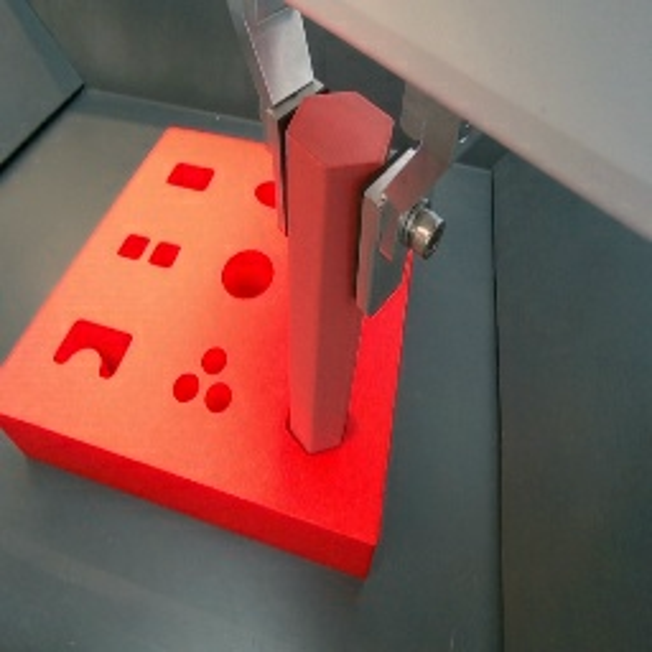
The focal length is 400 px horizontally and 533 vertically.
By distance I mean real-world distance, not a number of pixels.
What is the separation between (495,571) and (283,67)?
0.770 ft

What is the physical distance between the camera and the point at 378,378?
0.786ft

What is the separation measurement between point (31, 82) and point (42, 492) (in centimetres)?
37.0

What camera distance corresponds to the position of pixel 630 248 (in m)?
0.261

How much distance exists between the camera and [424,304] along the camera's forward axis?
0.333 metres

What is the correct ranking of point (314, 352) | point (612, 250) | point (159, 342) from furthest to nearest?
point (612, 250) > point (159, 342) > point (314, 352)

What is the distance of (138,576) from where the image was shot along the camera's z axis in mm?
230

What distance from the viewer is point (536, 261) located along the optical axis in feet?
1.046

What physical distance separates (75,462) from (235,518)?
0.107 m

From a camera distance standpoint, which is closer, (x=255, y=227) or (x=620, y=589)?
(x=620, y=589)

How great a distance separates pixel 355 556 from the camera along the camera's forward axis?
21.1cm

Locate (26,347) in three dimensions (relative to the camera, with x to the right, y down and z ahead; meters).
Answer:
(-0.181, 0.010, 0.244)

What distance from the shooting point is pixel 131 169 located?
410 millimetres

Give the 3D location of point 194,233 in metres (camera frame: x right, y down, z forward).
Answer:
(-0.092, -0.052, 0.296)

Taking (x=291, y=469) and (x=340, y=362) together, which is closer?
(x=340, y=362)

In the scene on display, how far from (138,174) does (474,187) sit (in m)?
0.322

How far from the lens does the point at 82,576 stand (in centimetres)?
23.0

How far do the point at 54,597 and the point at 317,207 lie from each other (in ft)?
0.752

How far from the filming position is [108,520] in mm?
244

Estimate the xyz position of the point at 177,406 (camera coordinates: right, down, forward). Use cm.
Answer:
(-8.1, 3.4, 22.7)

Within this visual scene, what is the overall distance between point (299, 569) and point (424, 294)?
19.4 centimetres

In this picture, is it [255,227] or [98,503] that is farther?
[255,227]

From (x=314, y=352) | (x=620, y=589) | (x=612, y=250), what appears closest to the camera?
(x=314, y=352)
